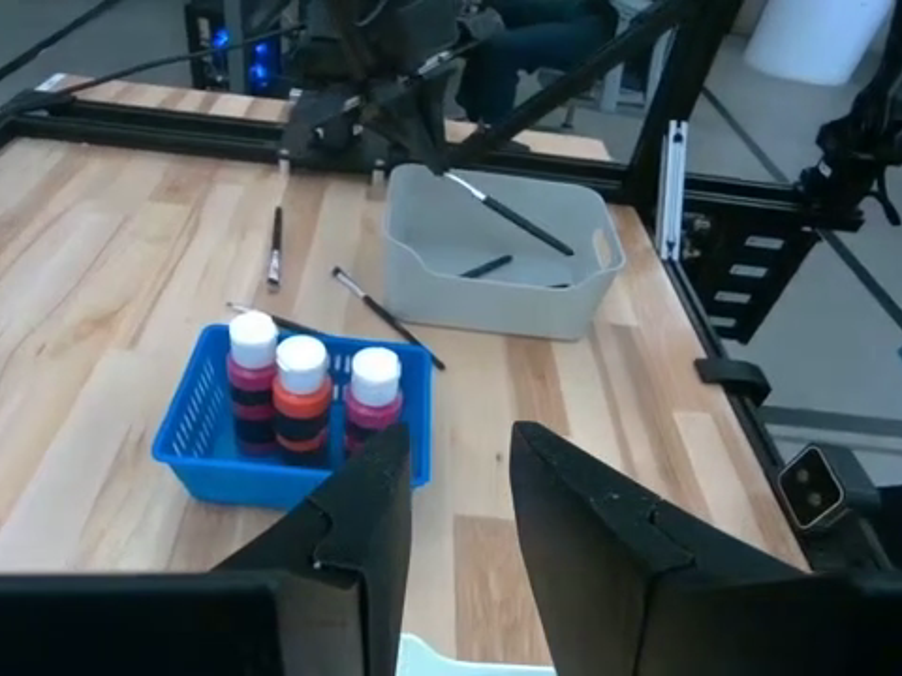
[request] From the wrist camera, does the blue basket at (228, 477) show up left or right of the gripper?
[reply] Left
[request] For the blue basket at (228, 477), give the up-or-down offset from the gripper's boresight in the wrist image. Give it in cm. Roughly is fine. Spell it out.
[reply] Down thirteen centimetres
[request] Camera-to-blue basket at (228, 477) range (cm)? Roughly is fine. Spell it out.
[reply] Thirty-four centimetres
